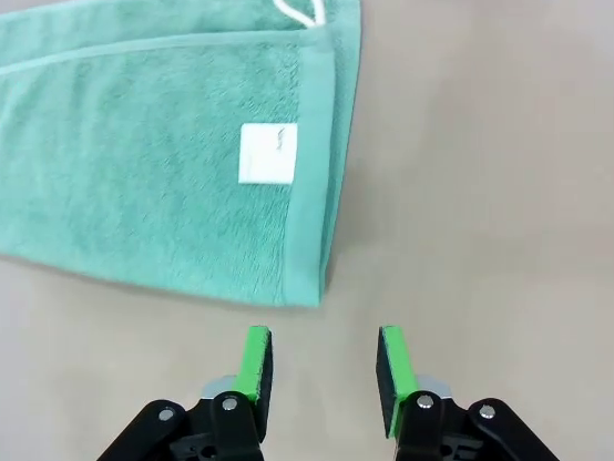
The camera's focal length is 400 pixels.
Is the distance from the camera to the towel at (146,161) greater than the distance to the spot at pixel (497,437)?
1: Yes 2: No
1
Is the distance from the camera to the spot at pixel (197,6) greater than the distance to the spot at pixel (120,326)?
1: No 2: Yes
1
Is the distance from the camera to the spot at pixel (50,132) greater than the distance to the spot at pixel (595,290)?
1: Yes 2: No
1
How much distance separates the camera from the spot at pixel (376,118)?
1: 20.8 inches 2: 8.5 inches 3: 32.5 inches 4: 13.3 inches
2
Tell me the distance from the viewpoint to the spot at pixel (326,359).
1: 15.4 inches 2: 25.6 inches 3: 5.6 inches 4: 9.3 inches
4
For the log: distance between the spot at pixel (197,6) and the spot at pixel (50,132)?
1: 5.4 inches 2: 8.7 inches 3: 3.3 inches
1
Estimate, in the real 3D scene, the distance from the spot at pixel (497,437) to the towel at (146,161).
1: 9.1 inches 2: 15.2 inches
1
